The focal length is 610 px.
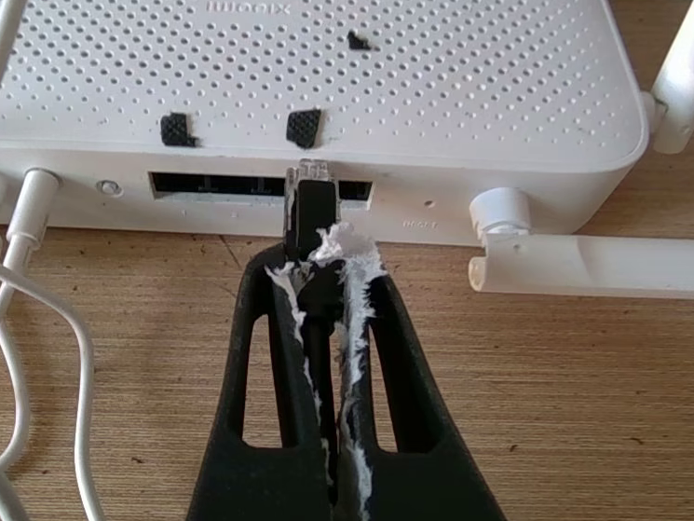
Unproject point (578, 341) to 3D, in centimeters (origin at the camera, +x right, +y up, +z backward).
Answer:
(5.9, -2.1, -16.7)

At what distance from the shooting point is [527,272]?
0.472 ft

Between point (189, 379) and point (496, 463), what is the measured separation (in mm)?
76

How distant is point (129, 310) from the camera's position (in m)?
0.15

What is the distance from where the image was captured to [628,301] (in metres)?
0.18

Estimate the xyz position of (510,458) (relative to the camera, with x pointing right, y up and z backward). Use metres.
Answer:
(0.038, -0.047, -0.149)

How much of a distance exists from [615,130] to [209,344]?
11.2cm

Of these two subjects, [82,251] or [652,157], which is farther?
[652,157]

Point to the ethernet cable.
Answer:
[308, 213]

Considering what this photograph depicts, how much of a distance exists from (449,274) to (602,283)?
0.04 m

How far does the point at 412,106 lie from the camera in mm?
152

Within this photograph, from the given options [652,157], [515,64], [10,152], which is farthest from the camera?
[652,157]

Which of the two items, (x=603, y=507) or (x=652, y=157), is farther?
(x=652, y=157)

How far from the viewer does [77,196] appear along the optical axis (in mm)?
146

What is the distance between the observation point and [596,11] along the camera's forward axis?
0.598ft

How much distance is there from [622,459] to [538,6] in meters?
0.12

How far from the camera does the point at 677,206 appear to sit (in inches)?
7.66

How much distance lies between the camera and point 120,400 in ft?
0.46
